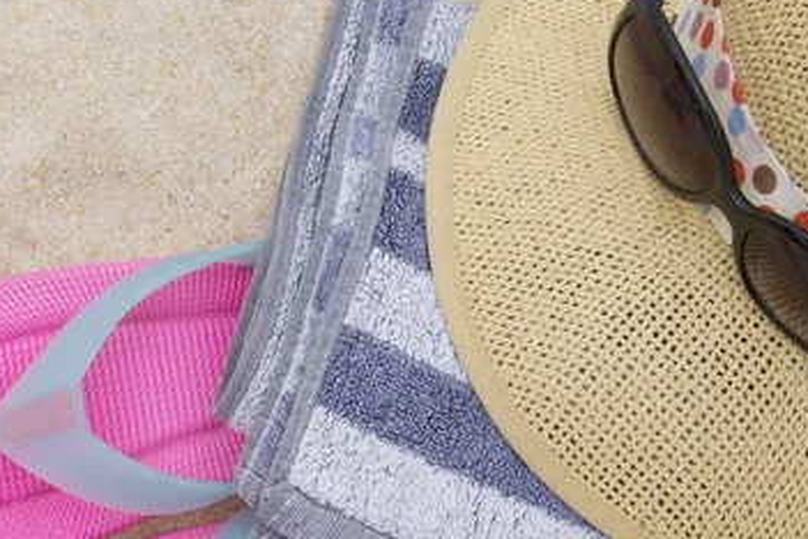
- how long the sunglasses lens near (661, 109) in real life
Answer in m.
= 0.054
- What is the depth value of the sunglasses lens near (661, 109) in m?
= 0.489
